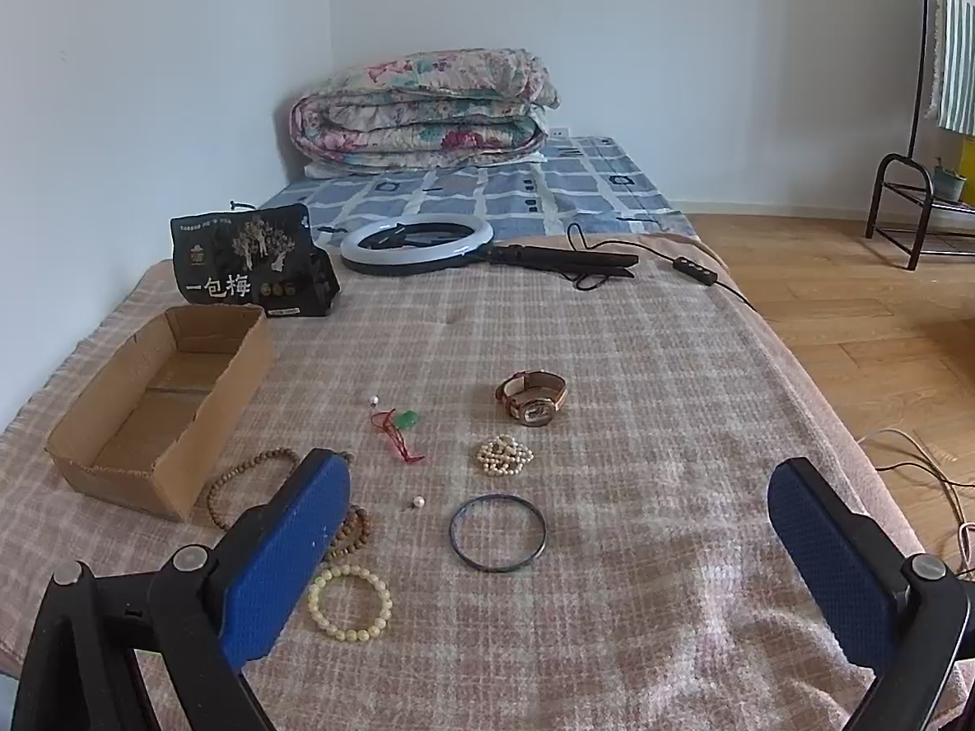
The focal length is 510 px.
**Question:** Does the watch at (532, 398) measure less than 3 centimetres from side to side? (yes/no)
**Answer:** no

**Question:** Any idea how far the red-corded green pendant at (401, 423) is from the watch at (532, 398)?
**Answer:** 12.4 centimetres

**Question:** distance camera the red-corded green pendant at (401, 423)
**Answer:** 43.7 centimetres

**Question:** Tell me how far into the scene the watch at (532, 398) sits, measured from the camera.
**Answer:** 47.1 centimetres

